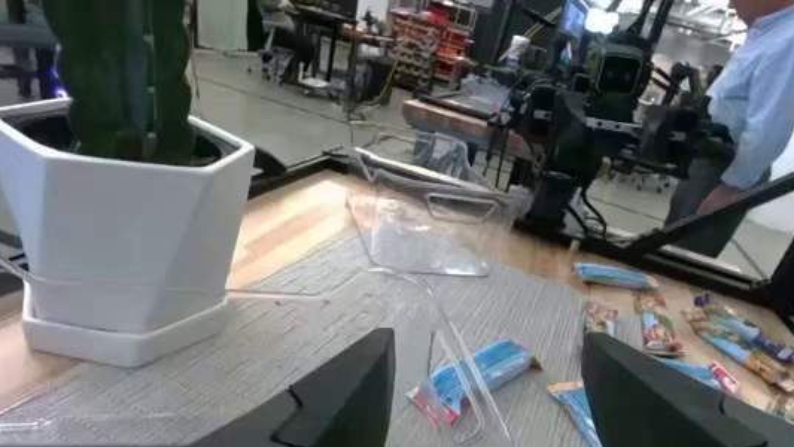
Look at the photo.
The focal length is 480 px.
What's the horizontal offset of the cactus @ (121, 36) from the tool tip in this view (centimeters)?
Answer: left: 19.6 cm
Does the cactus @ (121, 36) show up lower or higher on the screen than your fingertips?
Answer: higher
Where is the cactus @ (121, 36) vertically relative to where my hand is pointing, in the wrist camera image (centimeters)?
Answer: up: 8.8 cm
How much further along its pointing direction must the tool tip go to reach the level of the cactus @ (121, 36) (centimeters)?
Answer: 19.6 cm
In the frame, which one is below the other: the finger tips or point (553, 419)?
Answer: point (553, 419)
